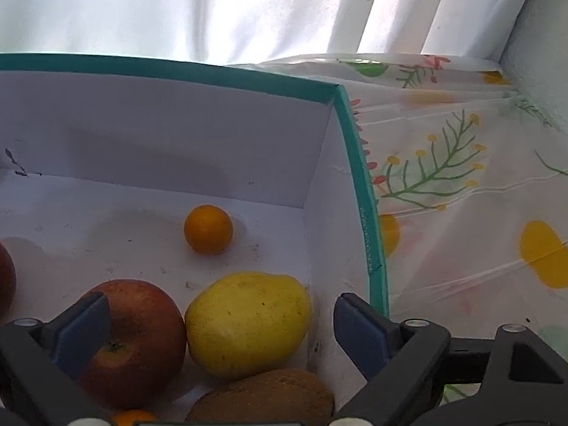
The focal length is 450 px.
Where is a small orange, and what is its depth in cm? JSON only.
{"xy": [208, 229], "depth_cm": 27.5}
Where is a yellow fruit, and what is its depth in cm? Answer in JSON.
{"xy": [250, 323], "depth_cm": 20.2}
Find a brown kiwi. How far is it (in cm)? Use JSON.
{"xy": [261, 395], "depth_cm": 18.3}
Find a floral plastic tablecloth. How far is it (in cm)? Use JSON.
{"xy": [512, 222], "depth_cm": 32.4}
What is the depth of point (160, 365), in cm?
19.5
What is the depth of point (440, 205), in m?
0.333
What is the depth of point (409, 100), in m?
0.427
